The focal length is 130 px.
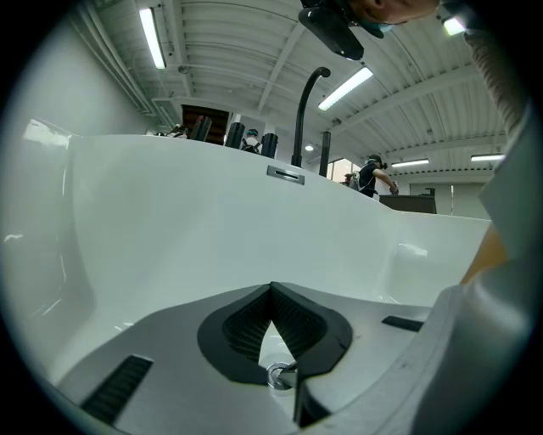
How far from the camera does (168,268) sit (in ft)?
0.762

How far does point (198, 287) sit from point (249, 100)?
352.3 centimetres

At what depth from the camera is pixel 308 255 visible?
0.352 metres

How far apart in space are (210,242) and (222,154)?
0.683 ft

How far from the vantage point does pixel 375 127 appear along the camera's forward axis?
2170 millimetres

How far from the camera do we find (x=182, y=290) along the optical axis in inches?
9.48

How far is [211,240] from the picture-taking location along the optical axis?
268mm

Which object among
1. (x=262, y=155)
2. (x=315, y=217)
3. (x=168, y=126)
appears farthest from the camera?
(x=168, y=126)

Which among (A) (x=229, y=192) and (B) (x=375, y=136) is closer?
(A) (x=229, y=192)

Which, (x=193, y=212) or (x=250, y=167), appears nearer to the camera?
(x=193, y=212)

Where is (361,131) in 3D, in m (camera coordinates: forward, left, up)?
(2.488, -2.250, 2.215)

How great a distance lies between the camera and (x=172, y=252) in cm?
23.7

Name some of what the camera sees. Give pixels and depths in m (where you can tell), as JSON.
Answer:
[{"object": "black spout", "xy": [299, 117], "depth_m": 0.367}, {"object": "small chrome ring", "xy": [277, 374]}]

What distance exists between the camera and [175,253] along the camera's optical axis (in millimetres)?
239

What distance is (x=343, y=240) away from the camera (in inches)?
15.70

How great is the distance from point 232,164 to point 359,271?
579 mm

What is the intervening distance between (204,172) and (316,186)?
304mm

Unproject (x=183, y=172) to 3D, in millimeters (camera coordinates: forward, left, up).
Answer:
(246, 199, 103)
